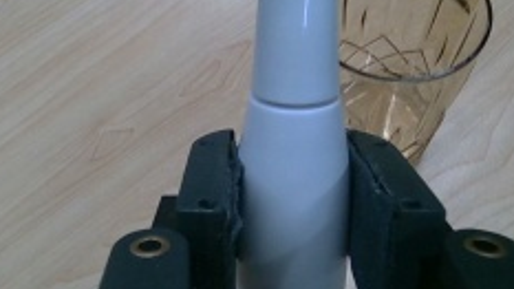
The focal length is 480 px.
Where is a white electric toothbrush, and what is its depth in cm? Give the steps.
Position in the image: (292, 153)
Edges: (239, 142), (347, 144)
Size in pixels = √((347 - 239)² + (144 - 142)²) = 108 px
Real size ≈ 2.0 cm
Depth = focal length × real size / size in pixels = 480 × 2.0 / 108 = 8.9 cm
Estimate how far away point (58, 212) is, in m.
0.282
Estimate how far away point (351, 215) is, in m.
0.094
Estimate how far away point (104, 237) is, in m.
0.272
